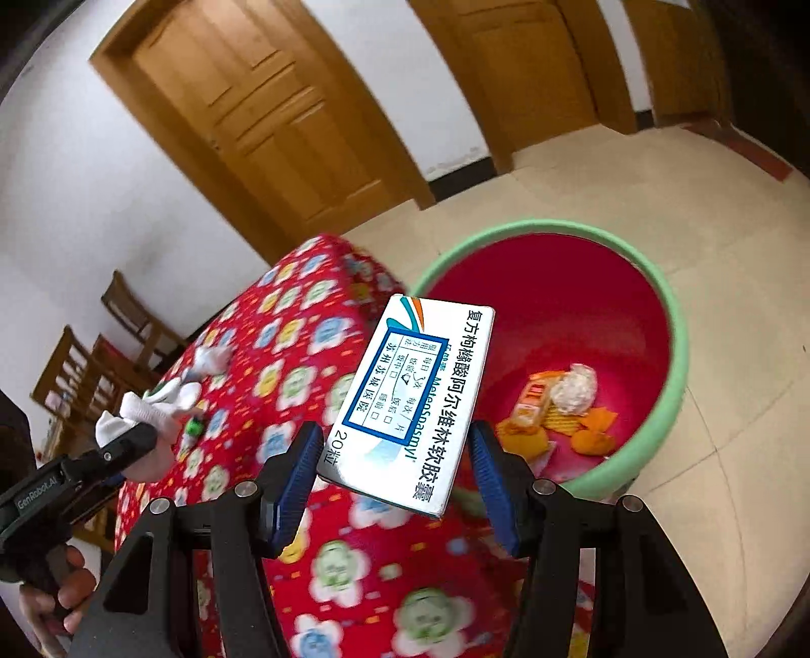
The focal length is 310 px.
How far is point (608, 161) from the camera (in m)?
1.048
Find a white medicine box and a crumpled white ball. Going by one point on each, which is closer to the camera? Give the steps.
White medicine box: pixel (409, 400), depth ≈ 11.2 cm
Crumpled white ball: pixel (574, 387), depth ≈ 33.9 cm
Depths: 11.2 < 33.9
Closer to the camera: white medicine box
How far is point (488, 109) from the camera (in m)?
1.097
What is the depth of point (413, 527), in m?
0.130
